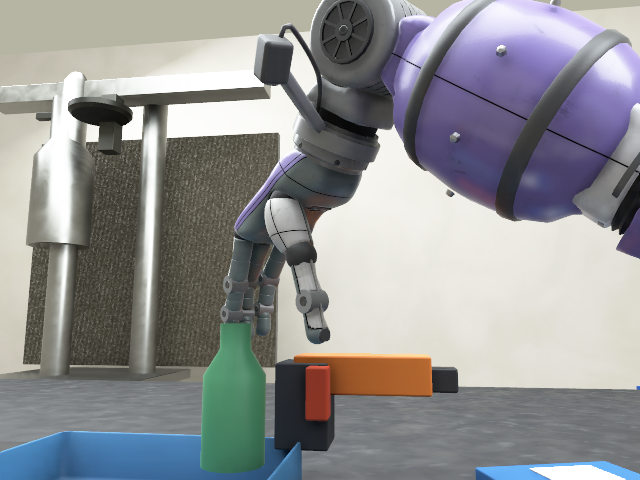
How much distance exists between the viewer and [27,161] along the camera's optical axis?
2393mm

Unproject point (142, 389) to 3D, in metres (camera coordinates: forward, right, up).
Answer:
(1.149, -0.388, -0.327)

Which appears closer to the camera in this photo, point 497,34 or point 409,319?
point 497,34

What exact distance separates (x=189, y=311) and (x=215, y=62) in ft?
3.845

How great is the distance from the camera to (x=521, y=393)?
1089 mm

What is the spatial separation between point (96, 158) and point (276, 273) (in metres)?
1.676

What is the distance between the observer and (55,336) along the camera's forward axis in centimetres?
156.4

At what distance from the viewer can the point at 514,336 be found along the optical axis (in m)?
1.985

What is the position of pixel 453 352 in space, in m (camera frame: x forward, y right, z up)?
(2.006, 0.509, -0.429)

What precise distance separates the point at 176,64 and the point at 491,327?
175.2 centimetres

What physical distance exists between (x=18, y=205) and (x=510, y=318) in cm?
215.8

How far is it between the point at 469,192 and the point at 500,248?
6.054 feet

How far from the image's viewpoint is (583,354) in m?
1.941

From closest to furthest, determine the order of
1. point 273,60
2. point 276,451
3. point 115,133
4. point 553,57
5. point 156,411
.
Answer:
point 553,57 → point 273,60 → point 276,451 → point 156,411 → point 115,133

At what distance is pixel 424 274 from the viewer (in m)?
2.067

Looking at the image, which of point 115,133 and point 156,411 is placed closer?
point 156,411

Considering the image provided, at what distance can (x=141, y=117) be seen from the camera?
234.6 cm

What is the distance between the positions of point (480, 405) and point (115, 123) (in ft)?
4.285

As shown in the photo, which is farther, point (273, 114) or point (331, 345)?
point (273, 114)

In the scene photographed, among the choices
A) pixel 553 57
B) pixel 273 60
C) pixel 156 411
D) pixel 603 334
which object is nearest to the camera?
pixel 553 57

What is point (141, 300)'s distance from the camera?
164.5 cm

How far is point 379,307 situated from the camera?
207.1 cm

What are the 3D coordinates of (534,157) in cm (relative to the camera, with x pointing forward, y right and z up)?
(25.9, 10.6, 4.1)
